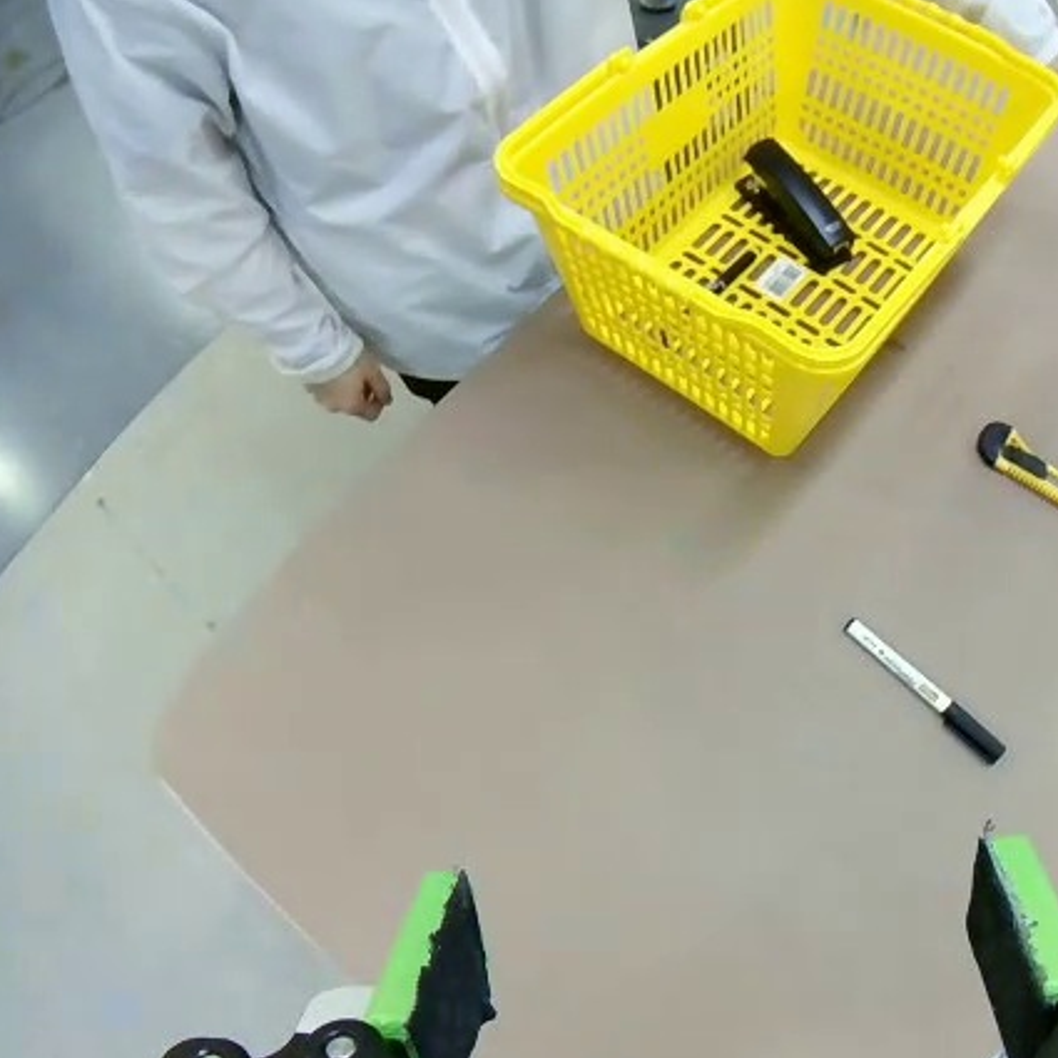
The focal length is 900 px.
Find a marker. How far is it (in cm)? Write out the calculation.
Pixel: (919, 690)
Opposite edges: (848, 622), (999, 756)
Size in pixels = √((999 - 848)² + (756 - 622)²) = 202 px
Real size ≈ 13.7 cm
Distance from the camera = focal length · real size / size in pixels = 900 · 13.7 / 202 = 61.0 cm
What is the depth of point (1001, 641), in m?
0.599
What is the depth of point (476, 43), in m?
0.563
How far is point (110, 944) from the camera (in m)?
1.325
